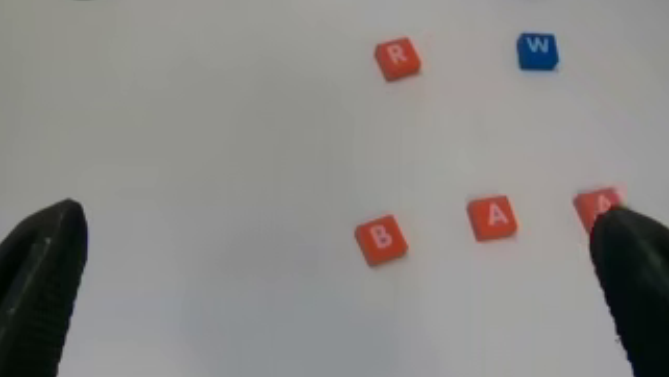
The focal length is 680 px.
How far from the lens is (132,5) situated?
1.963 ft

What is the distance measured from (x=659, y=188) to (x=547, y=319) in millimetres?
163

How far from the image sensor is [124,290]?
1.553ft

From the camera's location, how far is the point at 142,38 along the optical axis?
582 mm

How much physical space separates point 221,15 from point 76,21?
0.127 meters

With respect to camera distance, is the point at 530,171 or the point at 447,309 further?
the point at 530,171

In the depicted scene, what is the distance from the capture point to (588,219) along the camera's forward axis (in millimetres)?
544

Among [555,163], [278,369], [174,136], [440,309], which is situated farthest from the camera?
[555,163]

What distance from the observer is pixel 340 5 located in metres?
0.628

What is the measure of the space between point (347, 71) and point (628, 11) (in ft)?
0.930

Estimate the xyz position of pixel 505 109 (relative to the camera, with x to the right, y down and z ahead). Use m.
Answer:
(0.145, -0.066, 0.597)

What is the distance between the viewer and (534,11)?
0.654m

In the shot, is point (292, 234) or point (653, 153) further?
point (653, 153)

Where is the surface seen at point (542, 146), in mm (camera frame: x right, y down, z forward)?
(173, -34, 584)

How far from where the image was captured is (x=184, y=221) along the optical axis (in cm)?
50.6

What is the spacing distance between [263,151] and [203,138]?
5.0cm

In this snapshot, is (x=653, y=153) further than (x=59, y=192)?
Yes

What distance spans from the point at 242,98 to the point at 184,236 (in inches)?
5.26

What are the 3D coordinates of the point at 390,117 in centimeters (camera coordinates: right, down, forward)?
(4.6, -5.8, 57.7)

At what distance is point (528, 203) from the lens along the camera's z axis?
55.7 centimetres

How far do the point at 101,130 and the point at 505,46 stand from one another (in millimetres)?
362

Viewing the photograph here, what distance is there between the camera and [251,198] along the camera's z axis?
0.523m

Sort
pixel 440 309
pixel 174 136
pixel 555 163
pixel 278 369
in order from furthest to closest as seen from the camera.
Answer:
pixel 555 163 > pixel 174 136 > pixel 440 309 > pixel 278 369
